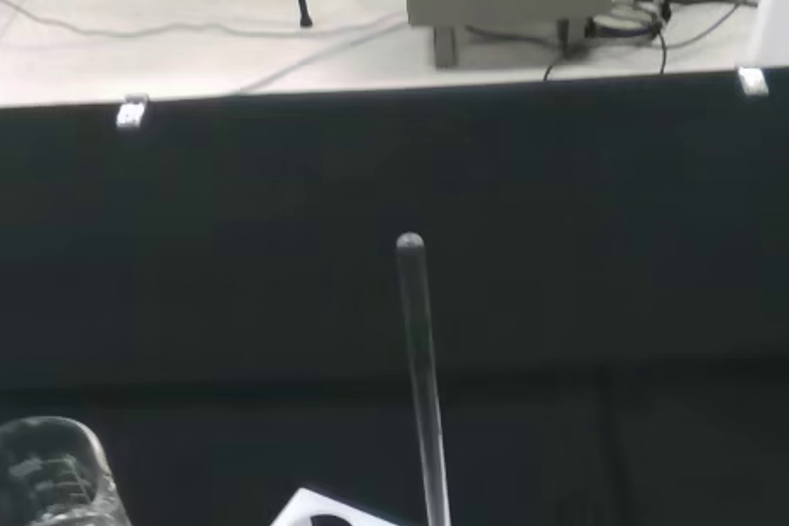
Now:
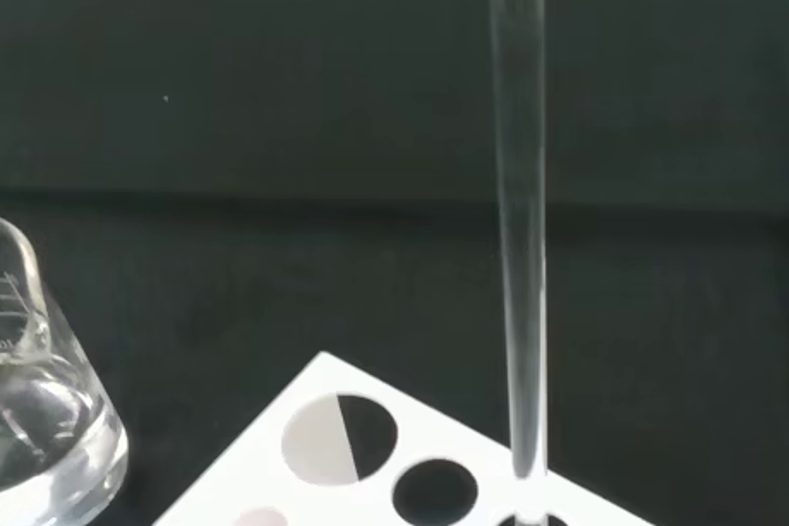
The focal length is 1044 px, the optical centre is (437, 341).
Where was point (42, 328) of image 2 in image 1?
[112, 487]
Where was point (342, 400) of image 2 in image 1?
[314, 518]
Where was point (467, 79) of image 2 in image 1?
[367, 279]
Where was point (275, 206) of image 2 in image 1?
[233, 386]
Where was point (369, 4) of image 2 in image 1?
[286, 225]
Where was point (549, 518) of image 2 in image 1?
out of view
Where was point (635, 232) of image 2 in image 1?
[498, 385]
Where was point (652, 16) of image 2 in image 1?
[497, 224]
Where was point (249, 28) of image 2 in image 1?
[195, 249]
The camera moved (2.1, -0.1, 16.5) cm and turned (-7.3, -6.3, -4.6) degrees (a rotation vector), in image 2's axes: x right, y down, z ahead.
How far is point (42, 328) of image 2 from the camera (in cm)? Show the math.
Match in image 1: (112, 487)
Lens distortion: small
With the camera's turn undone = (112, 487) rotated by (7.3, 6.3, 4.6) degrees = (231, 330)
Parallax in x = 231 - 42 = 189 px
Pixels from centre = 231 - 437 = -206 px
Depth = (focal length × move right - pixels from centre × move ahead) / parallax = (1044 × 2.1 - (-206) × 16.5) / 189 = (2192.4 - (-3399)) / 189 = 5591.4 / 189 = 29.6 cm
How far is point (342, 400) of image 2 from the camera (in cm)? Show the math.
Match in image 1: (314, 518)
Lens distortion: small
With the camera's turn undone = (314, 518) rotated by (7.3, 6.3, 4.6) degrees = (422, 377)
Parallax in x = 422 - 342 = 80 px
Pixels from centre = 422 - 437 = -15 px
Depth = (focal length × move right - pixels from centre × move ahead) / parallax = (1044 × 2.1 - (-15) × 16.5) / 80 = (2192.4 - (-247.5)) / 80 = 2439.9 / 80 = 30.5 cm
